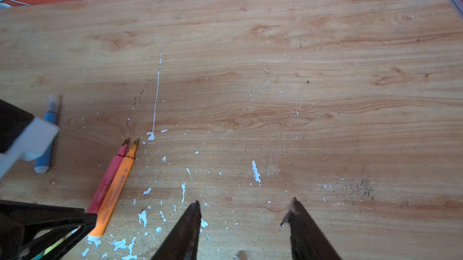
> From the camera's perspective, should a hand pushing the blue pen seen at (38, 169) sideways away from the gripper start on its right or left side?
a: right
b: left
a: right
> If the frame were rotated by one half-turn, where would the blue pen seen at (38, 169) sit relative to the orange pen seen at (115, 190), left or right?
a: left
b: right
b: right
> Would turning the camera left reduce the error in centring the orange pen seen at (115, 190)?
a: no
b: yes
b: yes
